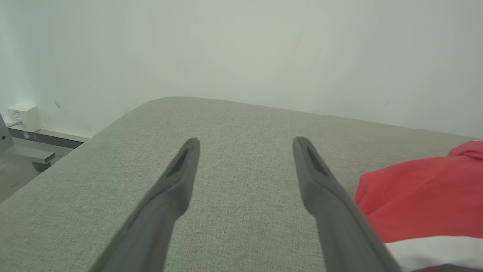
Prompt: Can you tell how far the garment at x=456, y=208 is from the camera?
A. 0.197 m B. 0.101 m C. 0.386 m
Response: A. 0.197 m

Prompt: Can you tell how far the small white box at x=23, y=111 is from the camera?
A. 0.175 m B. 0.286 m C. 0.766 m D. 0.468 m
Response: C. 0.766 m

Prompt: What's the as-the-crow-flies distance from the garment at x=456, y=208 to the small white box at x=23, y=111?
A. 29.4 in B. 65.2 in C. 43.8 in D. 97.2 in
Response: C. 43.8 in

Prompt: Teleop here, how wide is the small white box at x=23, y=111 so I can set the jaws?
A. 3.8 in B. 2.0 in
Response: A. 3.8 in

